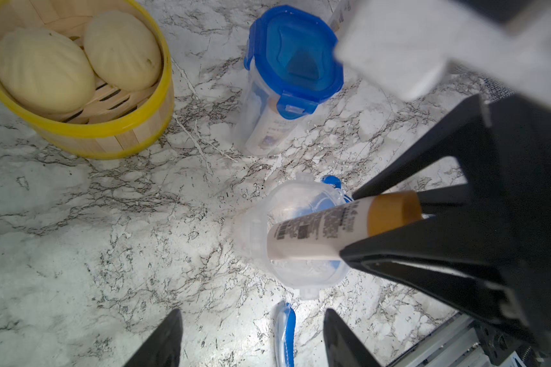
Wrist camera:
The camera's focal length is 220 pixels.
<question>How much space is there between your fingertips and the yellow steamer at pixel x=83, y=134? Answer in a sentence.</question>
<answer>The yellow steamer at pixel x=83, y=134 sits 21.4 centimetres from the gripper's fingertips.</answer>
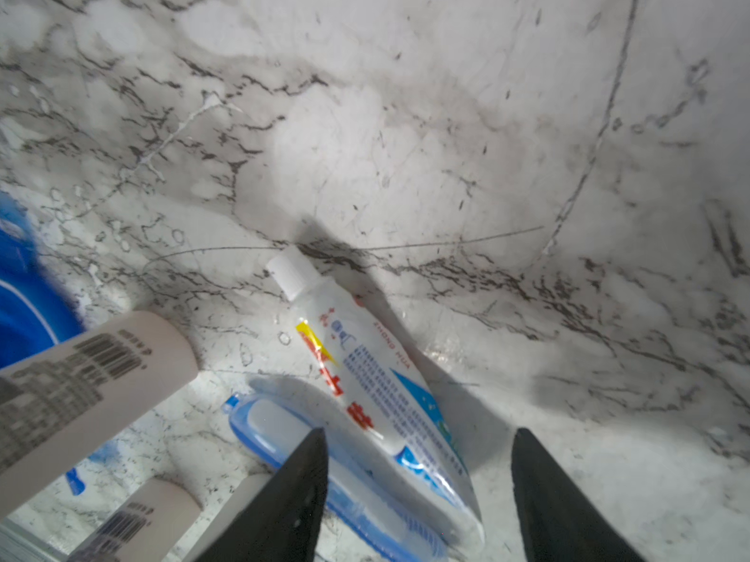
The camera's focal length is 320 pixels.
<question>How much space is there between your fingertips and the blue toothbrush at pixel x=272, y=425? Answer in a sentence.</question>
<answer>The blue toothbrush at pixel x=272, y=425 sits 6.7 centimetres from the gripper's fingertips.</answer>
